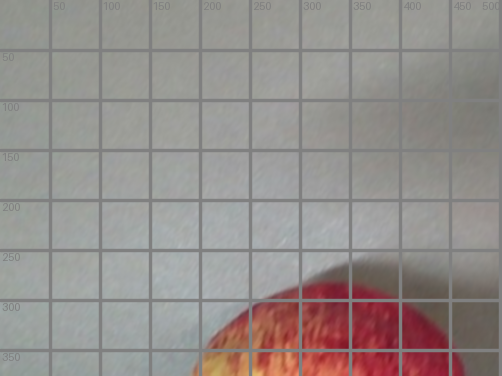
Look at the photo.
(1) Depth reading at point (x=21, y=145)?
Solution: 222 millimetres
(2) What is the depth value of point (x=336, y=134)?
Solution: 193 millimetres
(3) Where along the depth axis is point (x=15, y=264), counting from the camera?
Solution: 223 millimetres
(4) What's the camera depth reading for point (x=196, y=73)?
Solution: 206 millimetres
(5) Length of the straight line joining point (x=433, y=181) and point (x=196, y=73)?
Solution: 77 millimetres
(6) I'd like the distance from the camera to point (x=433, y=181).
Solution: 185 millimetres
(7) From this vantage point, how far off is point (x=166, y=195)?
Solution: 208 millimetres
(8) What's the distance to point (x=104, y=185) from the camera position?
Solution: 214 millimetres
